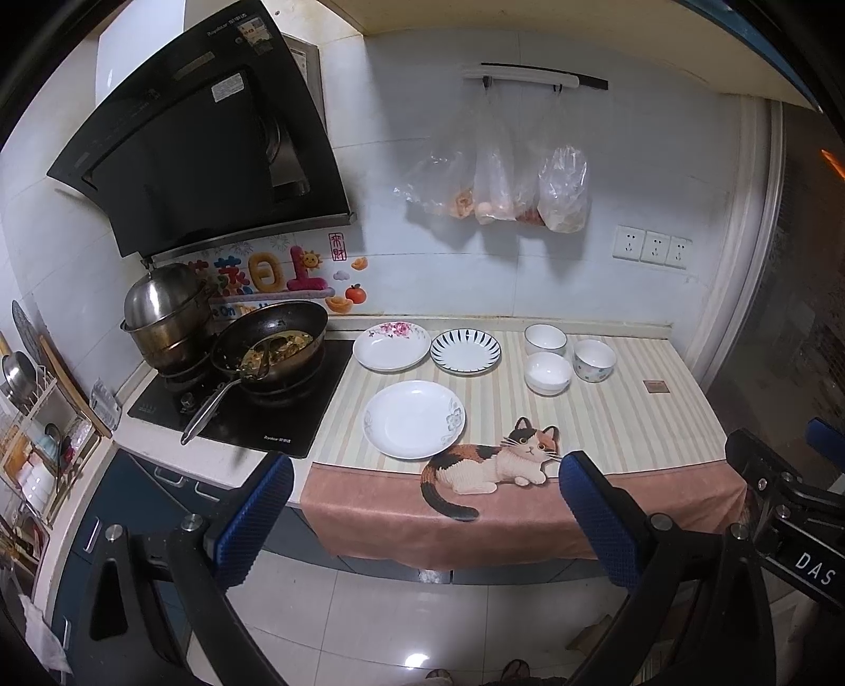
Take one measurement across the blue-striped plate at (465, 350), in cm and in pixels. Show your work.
True size ≈ 20.5 cm
Opposite edges: (429, 352), (501, 352)
Size in the image = 501 - 429 = 72 px
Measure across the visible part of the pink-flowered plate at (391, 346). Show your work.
True size ≈ 22.4 cm
Opposite edges: (354, 347), (430, 347)
Size in the image = 430 - 354 = 76 px
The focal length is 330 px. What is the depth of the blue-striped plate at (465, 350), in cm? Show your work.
Depth = focal length · true size / size in the image = 330 · 20.5 / 72 = 94.0 cm
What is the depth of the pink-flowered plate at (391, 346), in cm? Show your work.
Depth = focal length · true size / size in the image = 330 · 22.4 / 76 = 97.3 cm
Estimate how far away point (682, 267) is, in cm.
81.9
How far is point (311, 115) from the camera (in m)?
0.510
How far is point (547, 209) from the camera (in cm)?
66.4
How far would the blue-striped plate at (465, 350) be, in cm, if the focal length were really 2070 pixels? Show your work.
Depth = focal length · true size / size in the image = 2070 · 20.5 / 72 = 589.4 cm
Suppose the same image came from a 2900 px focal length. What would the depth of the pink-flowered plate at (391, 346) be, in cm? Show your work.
Depth = focal length · true size / size in the image = 2900 · 22.4 / 76 = 854.7 cm
